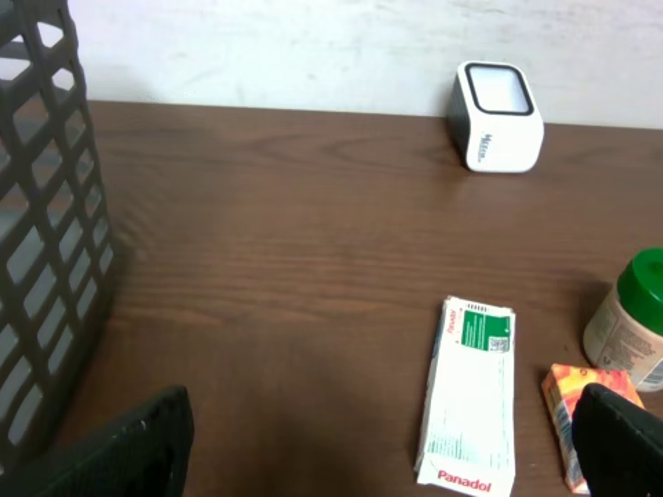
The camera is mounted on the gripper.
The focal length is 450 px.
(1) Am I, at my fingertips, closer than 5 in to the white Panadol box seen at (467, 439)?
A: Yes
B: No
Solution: B
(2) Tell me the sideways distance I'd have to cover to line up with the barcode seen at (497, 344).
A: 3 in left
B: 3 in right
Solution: B
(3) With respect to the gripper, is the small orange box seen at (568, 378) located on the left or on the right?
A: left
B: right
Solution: B
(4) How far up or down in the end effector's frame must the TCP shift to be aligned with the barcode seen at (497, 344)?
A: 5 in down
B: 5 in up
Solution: A
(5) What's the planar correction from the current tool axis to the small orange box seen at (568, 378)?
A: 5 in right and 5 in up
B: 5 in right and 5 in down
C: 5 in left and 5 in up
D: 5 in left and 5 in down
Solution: B
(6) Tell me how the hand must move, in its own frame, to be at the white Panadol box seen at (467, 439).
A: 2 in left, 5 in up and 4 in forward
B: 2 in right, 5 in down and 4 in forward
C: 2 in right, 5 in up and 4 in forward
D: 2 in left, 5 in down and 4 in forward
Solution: B
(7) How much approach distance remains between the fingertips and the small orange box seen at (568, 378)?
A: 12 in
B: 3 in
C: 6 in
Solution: C
